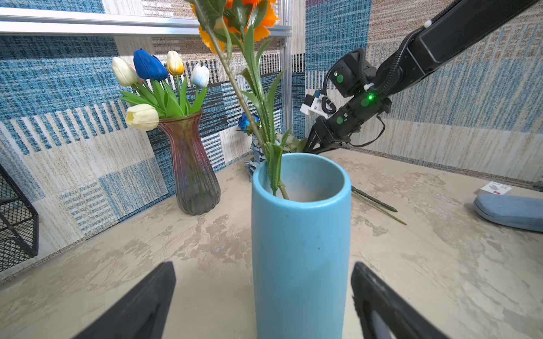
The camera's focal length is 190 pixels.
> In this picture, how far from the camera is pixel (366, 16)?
55.1 centimetres
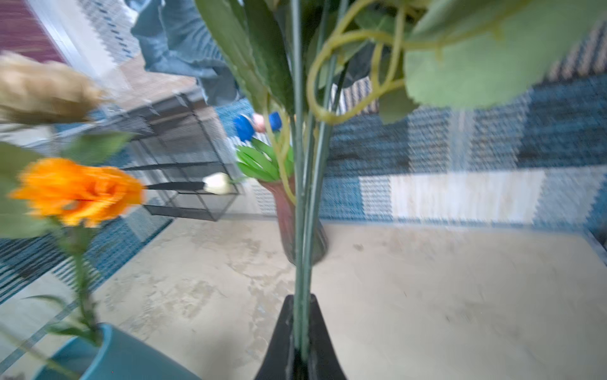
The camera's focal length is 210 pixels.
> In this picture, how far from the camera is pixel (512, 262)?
36.4 centimetres
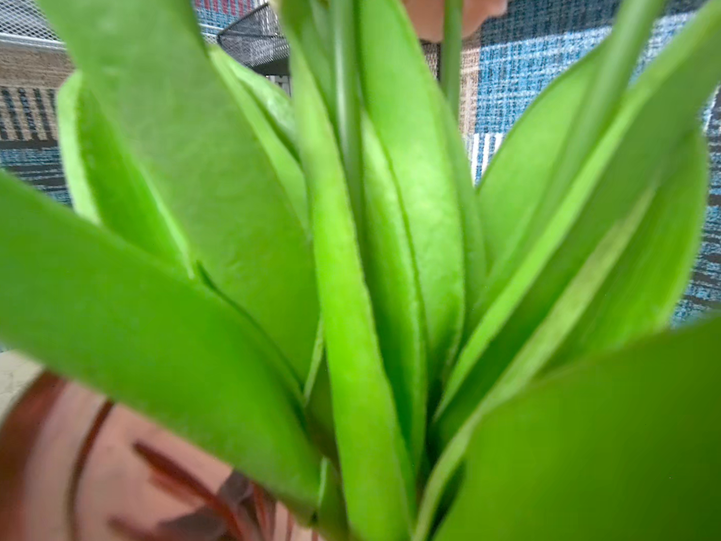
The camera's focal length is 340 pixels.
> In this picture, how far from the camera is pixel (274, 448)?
7.2 centimetres
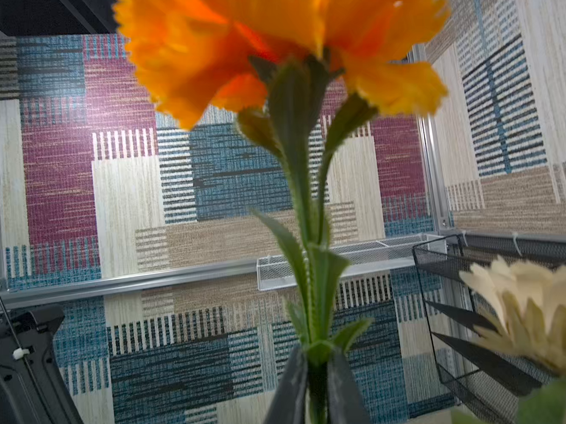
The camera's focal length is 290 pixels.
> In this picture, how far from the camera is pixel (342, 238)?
73.1 centimetres
